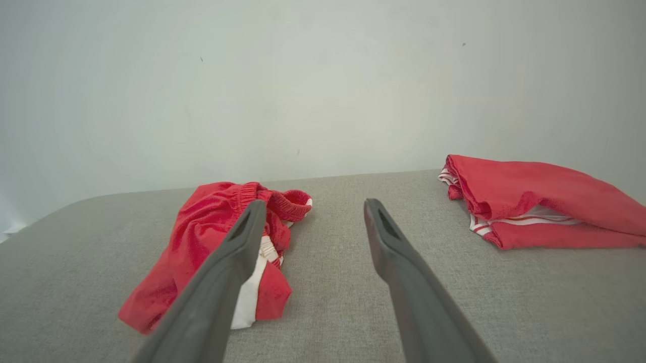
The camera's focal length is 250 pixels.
Say which is more distant from the camera: pixel (482, 54) or pixel (419, 222). Format: JSON
Answer: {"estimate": "pixel (482, 54)"}
Checking: how far is pixel (182, 143) from my camera right now, in centimeters? A rough figure will do. Format: JSON
Answer: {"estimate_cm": 65}
What depth would a depth sensor at the camera report for pixel (308, 303), in centimeters? A rough figure will do. Format: JSON
Answer: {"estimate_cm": 23}
Report the depth value at pixel (81, 94). Answer in centimeters. A rough figure will do. Format: JSON
Answer: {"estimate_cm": 62}
Compute the depth of pixel (272, 202) in camera coordinates. Answer in centimeters. A rough figure will do. Format: JSON
Answer: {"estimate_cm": 25}
